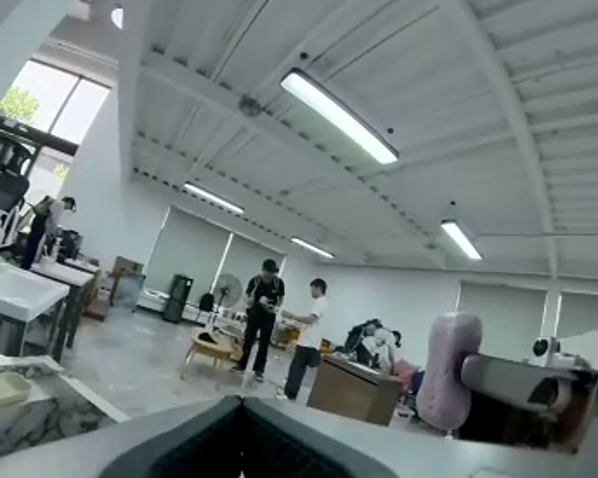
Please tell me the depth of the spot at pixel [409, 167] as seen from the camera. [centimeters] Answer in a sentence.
The distance between the lens and the spot at pixel [409, 167] is 283.6 cm.

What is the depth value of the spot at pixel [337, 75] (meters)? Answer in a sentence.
The z-distance from the camera to the spot at pixel [337, 75] is 1.956 m.

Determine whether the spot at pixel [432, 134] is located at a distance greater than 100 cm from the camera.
Yes

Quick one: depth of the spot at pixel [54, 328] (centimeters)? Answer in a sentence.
The z-distance from the camera to the spot at pixel [54, 328] is 101.7 cm.

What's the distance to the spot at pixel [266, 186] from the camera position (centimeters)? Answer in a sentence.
Measured from the camera, the spot at pixel [266, 186] is 417.9 cm away.

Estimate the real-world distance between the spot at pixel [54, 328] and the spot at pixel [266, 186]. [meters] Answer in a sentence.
The distance of the spot at pixel [54, 328] from the spot at pixel [266, 186] is about 3.535 m.

